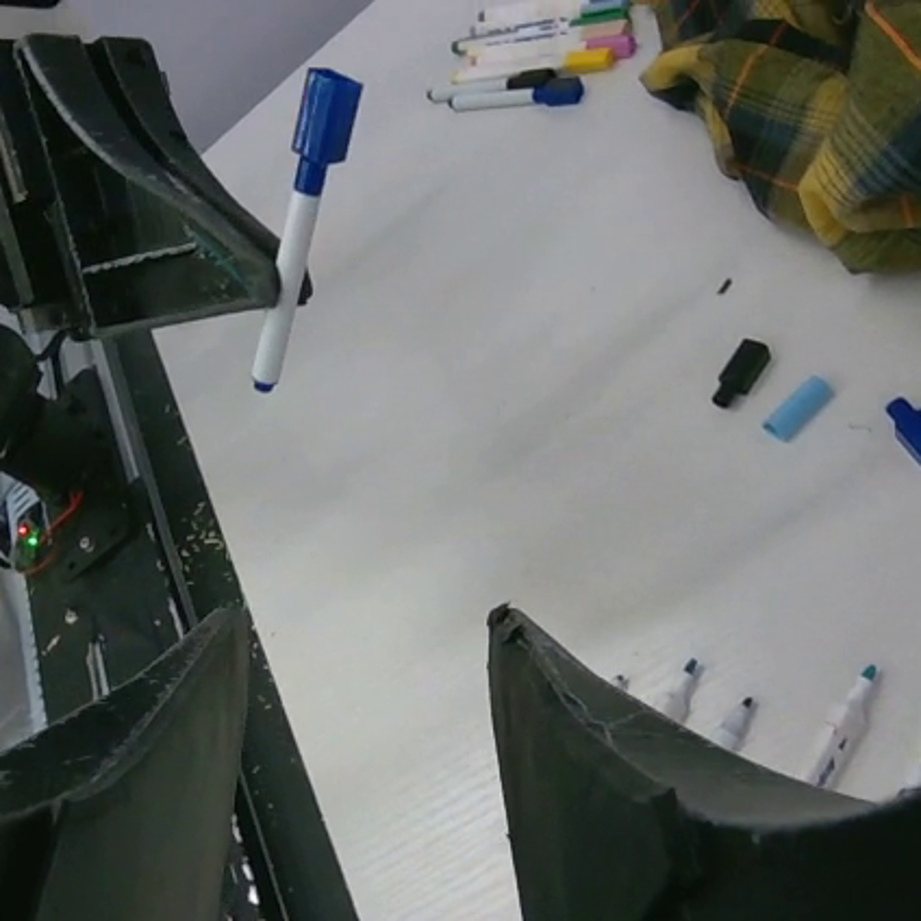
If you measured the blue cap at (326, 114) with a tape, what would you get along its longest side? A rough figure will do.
Roughly 0.03 metres.
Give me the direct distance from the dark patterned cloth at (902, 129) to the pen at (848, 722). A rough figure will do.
Roughly 0.21 metres.
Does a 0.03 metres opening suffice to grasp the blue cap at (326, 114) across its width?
Yep.
